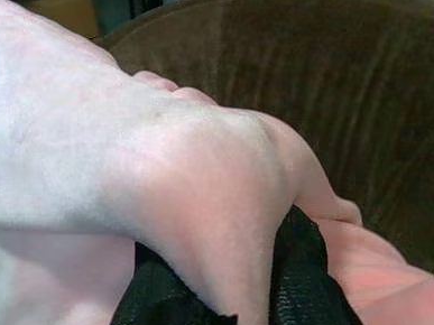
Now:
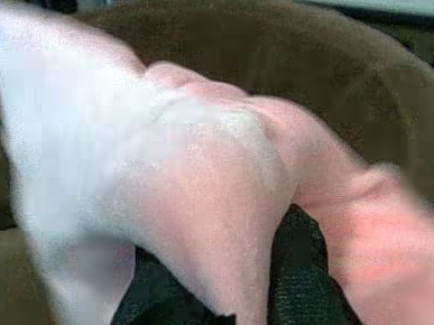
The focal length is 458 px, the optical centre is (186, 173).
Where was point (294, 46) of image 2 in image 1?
[425, 33]
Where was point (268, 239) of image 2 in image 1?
on the gripper
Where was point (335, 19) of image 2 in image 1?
out of view
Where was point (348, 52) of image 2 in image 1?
out of view
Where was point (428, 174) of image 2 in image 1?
out of view
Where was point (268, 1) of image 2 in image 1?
out of view
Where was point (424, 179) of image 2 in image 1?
out of view
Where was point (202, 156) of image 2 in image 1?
moved
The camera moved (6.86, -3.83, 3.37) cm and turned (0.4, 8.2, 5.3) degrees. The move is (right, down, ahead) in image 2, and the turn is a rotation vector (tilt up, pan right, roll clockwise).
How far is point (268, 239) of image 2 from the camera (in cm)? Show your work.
In image 1: it moves with the camera, so can't triangulate
Estimated depth: about 6.5 cm
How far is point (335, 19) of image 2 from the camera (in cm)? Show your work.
In image 1: out of view, so can't triangulate
Estimated depth: about 64.7 cm
